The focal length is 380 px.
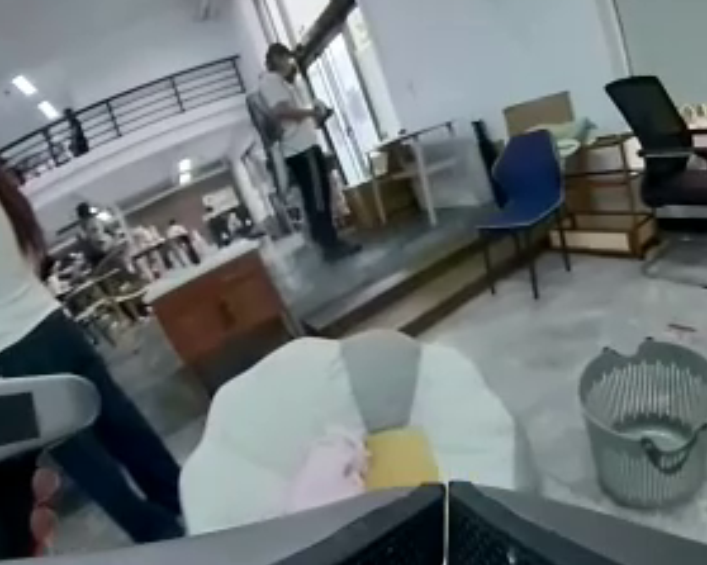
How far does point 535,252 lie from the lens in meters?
2.30

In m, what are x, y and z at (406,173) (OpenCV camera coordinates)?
(0.477, -1.030, 3.530)

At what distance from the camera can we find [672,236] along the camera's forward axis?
1742mm

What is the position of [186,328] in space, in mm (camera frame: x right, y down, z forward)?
(-790, 205, 1794)

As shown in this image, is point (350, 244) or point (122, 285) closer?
point (350, 244)

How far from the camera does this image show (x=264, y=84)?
2788 mm

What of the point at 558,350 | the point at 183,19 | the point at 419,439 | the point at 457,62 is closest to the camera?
the point at 419,439

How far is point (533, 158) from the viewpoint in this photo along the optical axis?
1882 millimetres

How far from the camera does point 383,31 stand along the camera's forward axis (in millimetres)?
3392

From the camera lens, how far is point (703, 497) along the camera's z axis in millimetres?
576

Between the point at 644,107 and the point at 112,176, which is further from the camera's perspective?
the point at 112,176

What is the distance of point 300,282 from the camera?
2.96 meters

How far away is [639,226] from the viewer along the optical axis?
1670 mm

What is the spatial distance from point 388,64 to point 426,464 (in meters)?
3.73

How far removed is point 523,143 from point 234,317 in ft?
5.83

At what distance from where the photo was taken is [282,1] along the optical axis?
5.47 metres

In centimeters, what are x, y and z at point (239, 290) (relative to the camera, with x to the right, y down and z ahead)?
(-55.4, 3.4, 188.5)

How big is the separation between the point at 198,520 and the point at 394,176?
3.35 metres

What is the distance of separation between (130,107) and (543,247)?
7305 mm

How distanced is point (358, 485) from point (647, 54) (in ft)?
8.67

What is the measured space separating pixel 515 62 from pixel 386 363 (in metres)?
2.40

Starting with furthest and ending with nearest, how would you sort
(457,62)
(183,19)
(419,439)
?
(183,19) → (457,62) → (419,439)

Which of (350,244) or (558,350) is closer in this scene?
(558,350)
